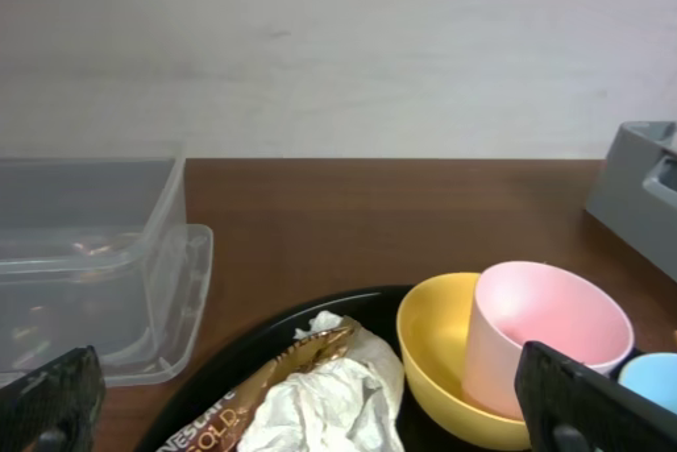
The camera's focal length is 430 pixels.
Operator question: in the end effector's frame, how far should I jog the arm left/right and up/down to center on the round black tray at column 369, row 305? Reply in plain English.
The in-plane displacement from the gripper axis to the round black tray at column 369, row 305 amounts to 1.8 in right and 5.5 in down.
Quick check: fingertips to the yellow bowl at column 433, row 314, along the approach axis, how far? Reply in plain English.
About 6.8 in, forward only.
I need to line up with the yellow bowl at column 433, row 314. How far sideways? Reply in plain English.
3.4 in right to line up with the yellow bowl at column 433, row 314.
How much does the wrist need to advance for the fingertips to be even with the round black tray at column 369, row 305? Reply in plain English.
Roughly 8.0 in.
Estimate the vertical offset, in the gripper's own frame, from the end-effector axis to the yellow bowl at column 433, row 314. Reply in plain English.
For the arm to point straight at the yellow bowl at column 433, row 314, its up/down shift in the tool frame is 4.9 in down.
